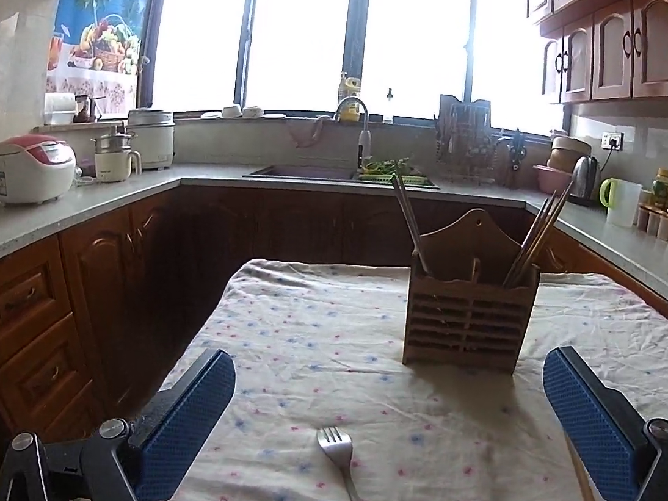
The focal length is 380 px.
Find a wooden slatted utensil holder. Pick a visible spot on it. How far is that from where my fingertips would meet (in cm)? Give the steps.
Where the fingertips would meet: at (384, 340), depth ≈ 13.1 cm
Wooden slatted utensil holder: at (463, 319), depth ≈ 41.7 cm
Forward = object depth - fingertip depth = 41.7 - 13.1 = 28.6 cm
Right of the fingertips ≈ 8.9 cm
Down from the fingertips ≈ 5.4 cm
Distance = √(forward² + right² + down²) = √(28.6² + 8.9² + 5.4²) = 30.4 cm
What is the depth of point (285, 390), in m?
0.369
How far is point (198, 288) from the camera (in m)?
1.529
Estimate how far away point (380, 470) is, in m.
0.279
